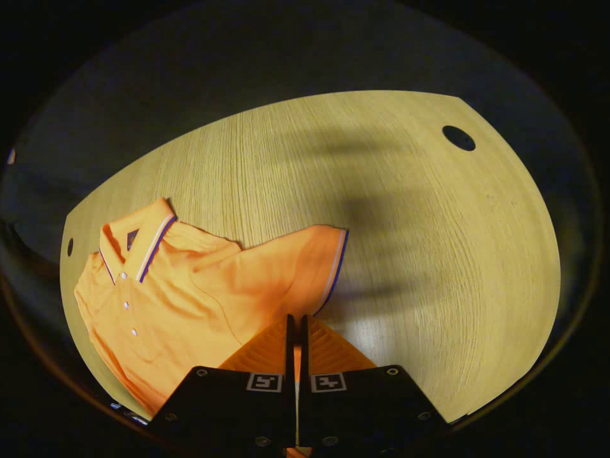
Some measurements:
> What distance separates the sleeve @ 292,266 from the camera? No need to be exact.
17 cm
> Quick one: pixel 323,224 or pixel 239,161, which is farther out from the camera?
pixel 239,161
> What's the distance to pixel 372,95 from the camera position? No need to be exact.
25 cm
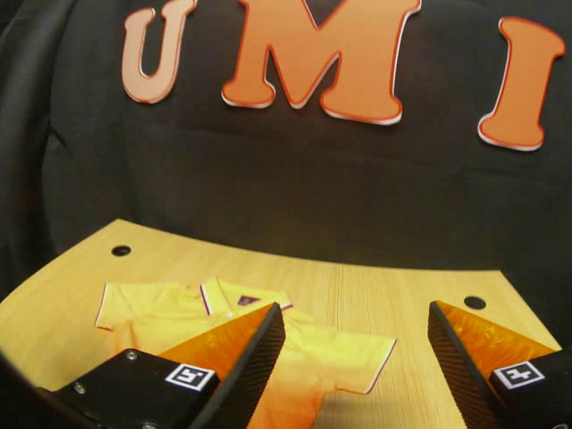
> What distance separates pixel 238,89 from the camera? No need to be exact.
50 cm
> Quick one: the shirt @ 305,361 or the table @ 395,298, which is farther out from the camera?
the table
> What's the distance to pixel 167,82 from the camera position? No need to be exact.
53 cm
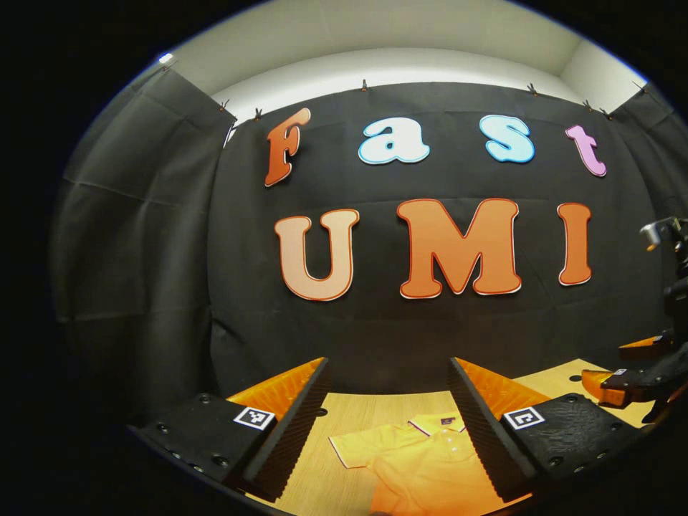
> What distance separates pixel 418,134 from the camera? No need to be exact.
66 cm
> Quick one: pixel 406,311 or pixel 344,100, which is farther out from the camera?
pixel 344,100
> What's the distance to pixel 451,423 from the camera position? No need to be exact.
40 cm
